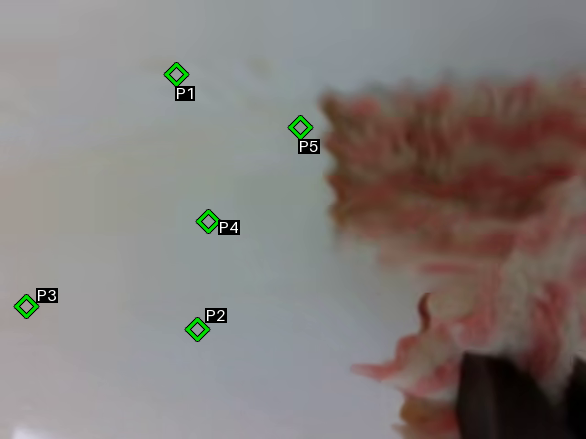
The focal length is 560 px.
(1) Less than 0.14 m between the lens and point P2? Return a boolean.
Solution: False
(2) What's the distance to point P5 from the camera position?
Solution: 0.204 m
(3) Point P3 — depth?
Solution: 0.251 m
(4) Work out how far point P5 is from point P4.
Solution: 0.052 m
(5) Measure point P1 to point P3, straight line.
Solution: 0.124 m
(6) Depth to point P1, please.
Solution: 0.216 m
